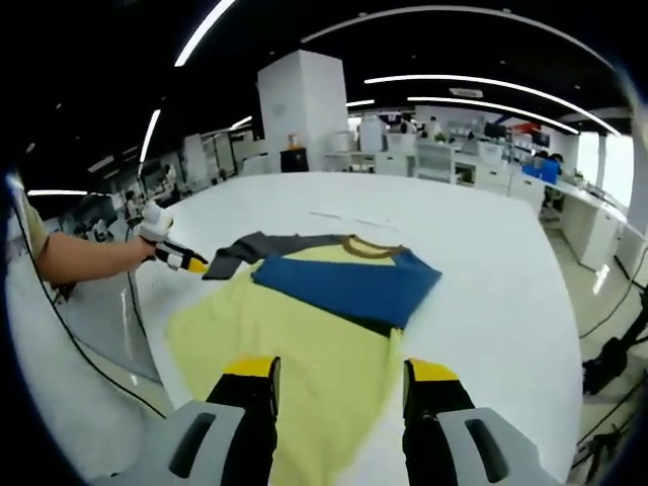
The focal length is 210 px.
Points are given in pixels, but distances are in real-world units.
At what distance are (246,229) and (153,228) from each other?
12.69 inches

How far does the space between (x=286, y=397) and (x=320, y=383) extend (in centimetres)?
4.1

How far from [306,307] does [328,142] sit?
339.7cm

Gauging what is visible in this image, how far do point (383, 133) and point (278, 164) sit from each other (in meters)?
1.524

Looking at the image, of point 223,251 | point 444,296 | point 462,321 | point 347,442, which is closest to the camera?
point 347,442

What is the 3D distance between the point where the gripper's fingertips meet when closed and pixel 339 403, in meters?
0.106

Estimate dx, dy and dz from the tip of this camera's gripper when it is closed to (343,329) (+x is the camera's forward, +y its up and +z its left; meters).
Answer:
(0.137, -0.036, -0.002)

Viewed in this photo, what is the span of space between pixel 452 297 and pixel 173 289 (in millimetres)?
554

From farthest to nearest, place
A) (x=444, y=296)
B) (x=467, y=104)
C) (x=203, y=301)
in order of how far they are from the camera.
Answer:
(x=467, y=104) > (x=203, y=301) > (x=444, y=296)

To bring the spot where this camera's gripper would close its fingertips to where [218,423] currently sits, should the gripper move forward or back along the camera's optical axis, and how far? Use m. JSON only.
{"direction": "back", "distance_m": 0.086}

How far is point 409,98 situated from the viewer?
4.361 m

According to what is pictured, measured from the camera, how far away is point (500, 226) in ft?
1.522

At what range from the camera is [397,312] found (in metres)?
0.270

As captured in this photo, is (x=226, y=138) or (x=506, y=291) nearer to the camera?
(x=506, y=291)

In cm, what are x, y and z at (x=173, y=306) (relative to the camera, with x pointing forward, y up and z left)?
(34.0, -9.7, 32.3)

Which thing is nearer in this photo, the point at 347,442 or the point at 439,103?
the point at 347,442

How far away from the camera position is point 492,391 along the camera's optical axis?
150 millimetres

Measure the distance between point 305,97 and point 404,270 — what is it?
334.4cm

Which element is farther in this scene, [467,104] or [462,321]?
[467,104]

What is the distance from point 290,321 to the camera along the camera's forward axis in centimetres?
28.5

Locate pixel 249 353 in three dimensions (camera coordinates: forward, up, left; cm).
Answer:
(24.4, -12.4, 10.9)

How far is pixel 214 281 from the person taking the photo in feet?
1.293

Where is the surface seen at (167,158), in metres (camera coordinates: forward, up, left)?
(3.894, 2.599, 4.314)

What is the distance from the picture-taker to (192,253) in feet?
1.274

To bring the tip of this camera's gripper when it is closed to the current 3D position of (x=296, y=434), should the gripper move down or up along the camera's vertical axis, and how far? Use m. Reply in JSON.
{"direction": "down", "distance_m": 0.116}

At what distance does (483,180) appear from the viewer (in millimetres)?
1680

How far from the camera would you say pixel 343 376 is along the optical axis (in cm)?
20.9
